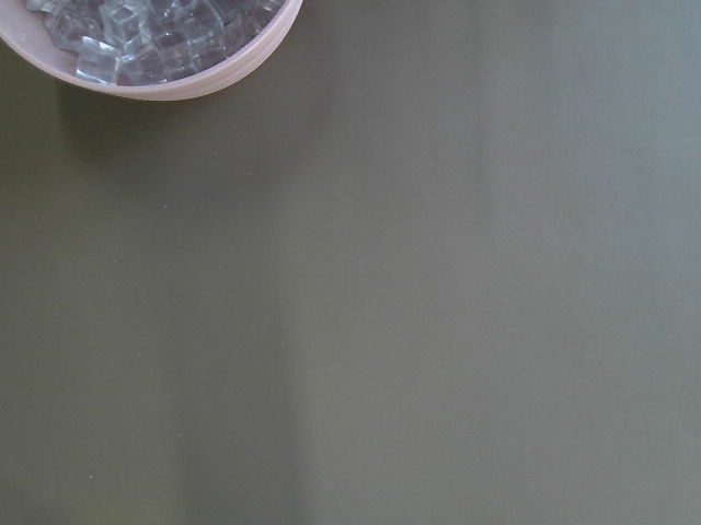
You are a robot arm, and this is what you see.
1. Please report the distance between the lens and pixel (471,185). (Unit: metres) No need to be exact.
Estimated at 0.35 m.
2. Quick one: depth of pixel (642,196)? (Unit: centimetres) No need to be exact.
I'd say 35 cm.
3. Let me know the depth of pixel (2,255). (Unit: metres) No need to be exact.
0.36 m or so.
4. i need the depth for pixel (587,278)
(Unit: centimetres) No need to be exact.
About 35 cm.
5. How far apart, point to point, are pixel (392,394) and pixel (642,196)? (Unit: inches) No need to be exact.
9 in or so.
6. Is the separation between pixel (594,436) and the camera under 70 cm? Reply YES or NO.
YES
